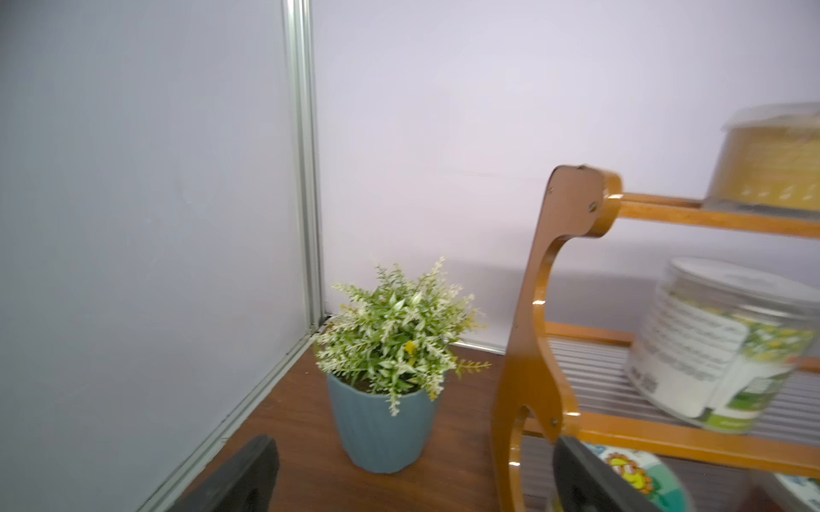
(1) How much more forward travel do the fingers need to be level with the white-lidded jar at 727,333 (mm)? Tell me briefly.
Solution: Roughly 90 millimetres.
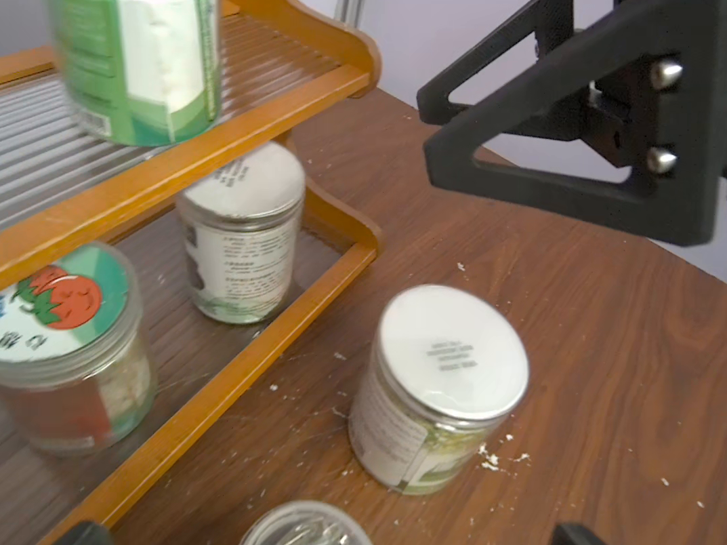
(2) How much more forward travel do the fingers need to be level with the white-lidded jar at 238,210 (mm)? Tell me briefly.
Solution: Roughly 194 millimetres.
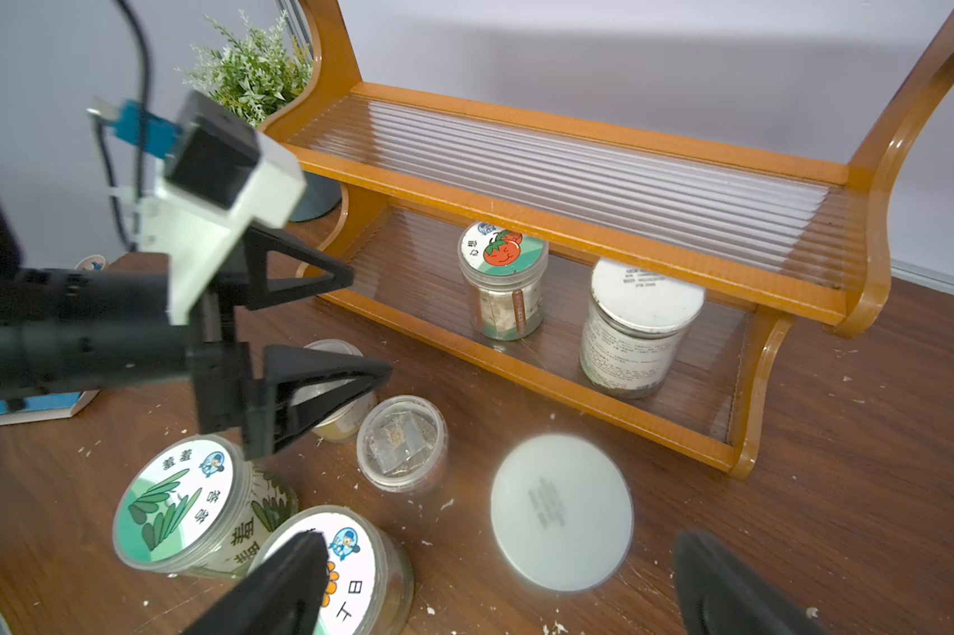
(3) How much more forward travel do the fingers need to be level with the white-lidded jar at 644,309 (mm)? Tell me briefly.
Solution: Roughly 201 millimetres.
